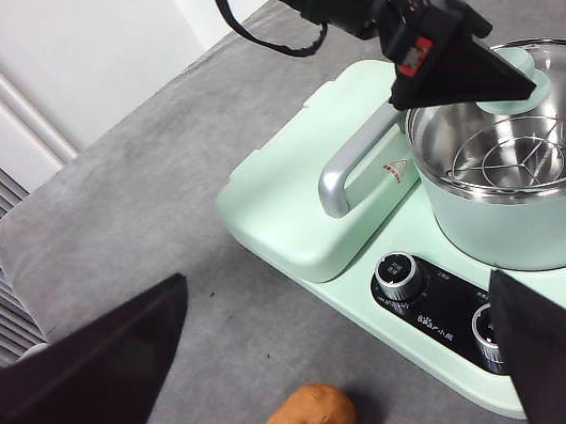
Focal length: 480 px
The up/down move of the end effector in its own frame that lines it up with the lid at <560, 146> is 0.044 m down.
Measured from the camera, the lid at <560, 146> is 0.371 m away.
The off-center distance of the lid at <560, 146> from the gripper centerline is 0.170 m right.
